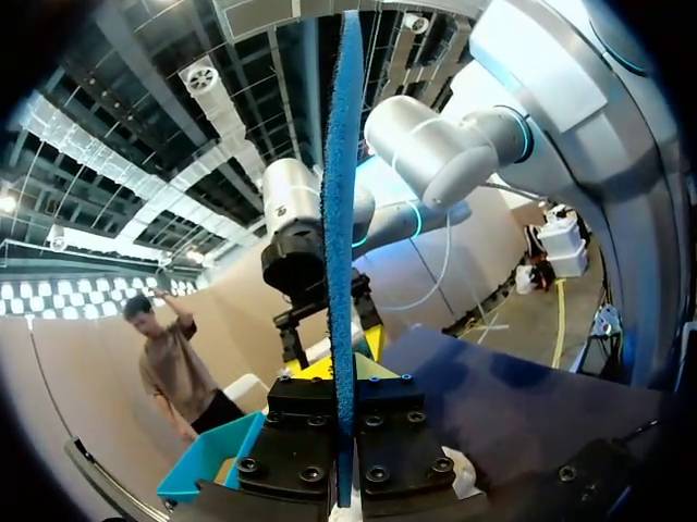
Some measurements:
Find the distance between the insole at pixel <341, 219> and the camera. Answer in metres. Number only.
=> 0.06
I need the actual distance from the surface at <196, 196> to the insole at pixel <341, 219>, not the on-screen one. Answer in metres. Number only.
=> 5.92
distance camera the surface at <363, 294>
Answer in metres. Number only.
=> 0.26
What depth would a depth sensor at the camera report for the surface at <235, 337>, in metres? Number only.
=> 2.30
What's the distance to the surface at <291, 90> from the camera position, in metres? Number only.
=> 3.77
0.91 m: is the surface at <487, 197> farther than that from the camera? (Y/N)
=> Y.
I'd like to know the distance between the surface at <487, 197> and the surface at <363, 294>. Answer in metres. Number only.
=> 2.72
